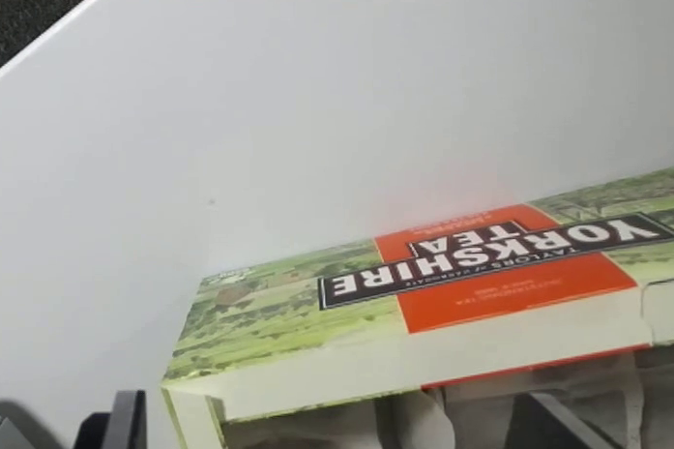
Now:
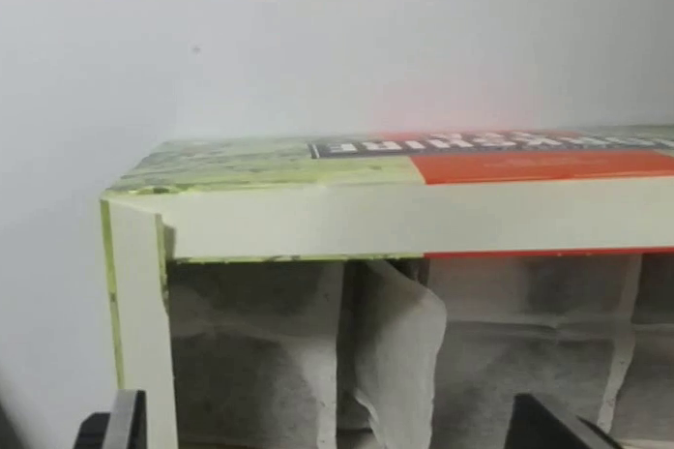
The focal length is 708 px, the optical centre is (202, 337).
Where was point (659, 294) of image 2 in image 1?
hidden
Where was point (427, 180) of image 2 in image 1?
[410, 328]
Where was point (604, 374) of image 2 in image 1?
[622, 418]
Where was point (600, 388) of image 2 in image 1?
[621, 430]
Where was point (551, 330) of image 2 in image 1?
[563, 391]
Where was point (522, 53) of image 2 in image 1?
[492, 147]
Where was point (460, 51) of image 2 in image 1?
[437, 157]
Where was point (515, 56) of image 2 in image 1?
[487, 151]
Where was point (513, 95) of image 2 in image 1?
[493, 181]
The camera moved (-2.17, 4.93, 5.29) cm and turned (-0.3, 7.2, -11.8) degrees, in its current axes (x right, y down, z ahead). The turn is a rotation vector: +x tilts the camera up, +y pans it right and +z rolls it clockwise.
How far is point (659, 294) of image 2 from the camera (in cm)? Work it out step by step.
Same point in image 1: hidden, so can't triangulate
Depth ≈ 25.6 cm
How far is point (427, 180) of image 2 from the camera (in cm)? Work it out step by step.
Same point in image 1: (410, 328)
Lens distortion: small
Without the rotation = (410, 328) rotated by (0.3, -7.2, 11.8) degrees = (315, 357)
Shift in y = 357 - 180 = 177 px
Pixels from centre = 357 - 337 = 20 px
Depth = (focal length × move down - pixels from centre × move ahead) / shift = (708 × 4.93 - 20 × 5.29) / 177 = (3490.44 - 105.8) / 177 = 3384.64 / 177 = 19.1 cm
